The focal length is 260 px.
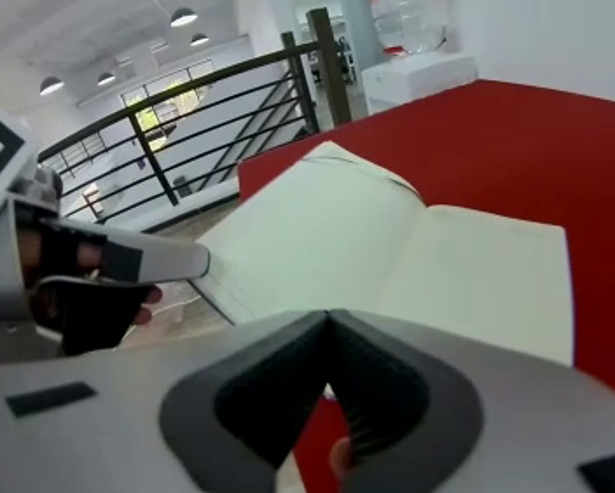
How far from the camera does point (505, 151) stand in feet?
1.05

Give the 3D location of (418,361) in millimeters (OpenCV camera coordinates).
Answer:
(30, 33, 70)

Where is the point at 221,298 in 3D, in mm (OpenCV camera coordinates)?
(-57, 35, 176)

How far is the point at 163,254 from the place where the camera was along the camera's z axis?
5.88 inches

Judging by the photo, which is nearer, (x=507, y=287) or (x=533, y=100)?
(x=507, y=287)

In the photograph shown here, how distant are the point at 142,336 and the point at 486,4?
2050mm

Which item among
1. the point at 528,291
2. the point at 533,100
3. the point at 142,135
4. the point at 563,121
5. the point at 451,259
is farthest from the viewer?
the point at 142,135

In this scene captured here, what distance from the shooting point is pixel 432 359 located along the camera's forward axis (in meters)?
0.07

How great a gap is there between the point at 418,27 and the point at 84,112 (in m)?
7.58

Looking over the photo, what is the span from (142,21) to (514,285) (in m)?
7.16

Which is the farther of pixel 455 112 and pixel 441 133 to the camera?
pixel 455 112

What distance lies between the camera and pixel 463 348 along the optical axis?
0.07 metres

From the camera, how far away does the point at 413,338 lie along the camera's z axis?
0.08m

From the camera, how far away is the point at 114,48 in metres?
4.10

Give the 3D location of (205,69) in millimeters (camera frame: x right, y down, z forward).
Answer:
(-2542, -4085, 5131)

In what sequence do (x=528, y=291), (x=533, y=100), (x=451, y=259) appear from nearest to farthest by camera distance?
1. (x=528, y=291)
2. (x=451, y=259)
3. (x=533, y=100)

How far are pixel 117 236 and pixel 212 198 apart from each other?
2313 mm

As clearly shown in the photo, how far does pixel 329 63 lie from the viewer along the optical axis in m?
1.89

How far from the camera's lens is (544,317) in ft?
0.51

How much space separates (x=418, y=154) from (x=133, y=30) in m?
7.01

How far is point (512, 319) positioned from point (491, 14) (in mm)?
825

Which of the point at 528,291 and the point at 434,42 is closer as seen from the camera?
the point at 528,291

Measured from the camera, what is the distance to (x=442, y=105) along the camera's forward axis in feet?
1.74
